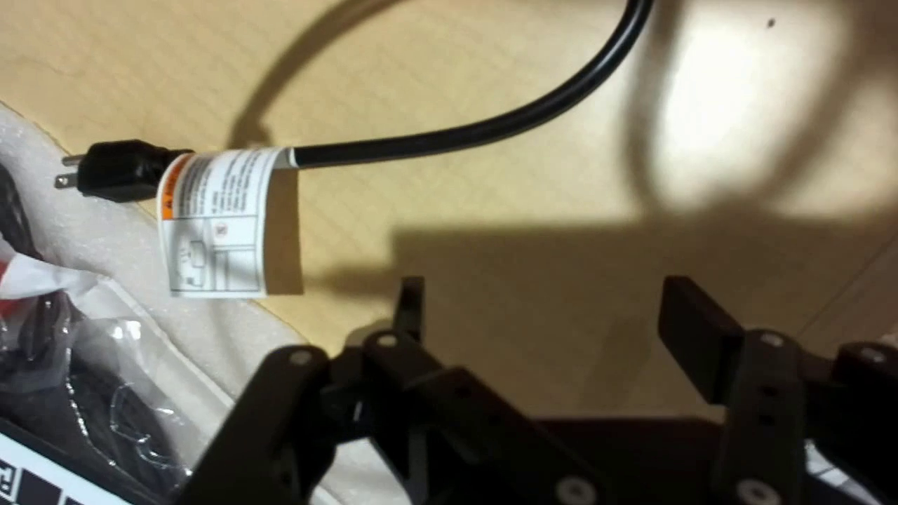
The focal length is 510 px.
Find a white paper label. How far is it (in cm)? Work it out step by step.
Position in the image: (213, 186)
Edge pixels: (223, 152), (223, 297)
Apparent size = 297 − 152 = 145 px
Physical size ≈ 5.6 cm
Depth = focal length × physical size / apparent size = 510 × 5.6 / 145 = 19.7 cm
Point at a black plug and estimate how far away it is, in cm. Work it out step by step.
Position in the image: (123, 165)
Edge pixels: (116, 201), (128, 140)
Apparent size = √((128 − 116)² + (201 − 140)²) = 62 px
Physical size ≈ 2.6 cm
Depth = focal length × physical size / apparent size = 510 × 2.6 / 62 = 21.4 cm
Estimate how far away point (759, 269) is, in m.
0.165
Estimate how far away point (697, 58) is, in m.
0.163
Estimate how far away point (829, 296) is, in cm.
16.0
